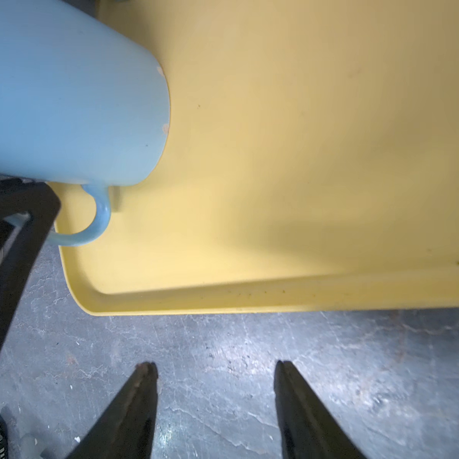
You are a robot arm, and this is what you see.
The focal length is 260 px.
Which side of the frame, right or left, is free of the yellow tray at pixel (373, 171)?
[A] left [B] right
Answer:
[A]
To push the light blue mug at pixel (0, 87) off the farther of the photo's left and right edges, which side of it do I poke, right or left?
[A] right [B] left
Answer:
[B]
Were the yellow tray at pixel (373, 171) exchanged with an item placed at the very middle of the picture, in which direction, left or right, would the yellow tray at pixel (373, 171) be carried?
[A] right [B] left
Answer:
[B]
Which side of the gripper, from the camera's view, would a correct description put the light blue mug at pixel (0, 87) on, left or right?
[A] right [B] left
Answer:
[B]
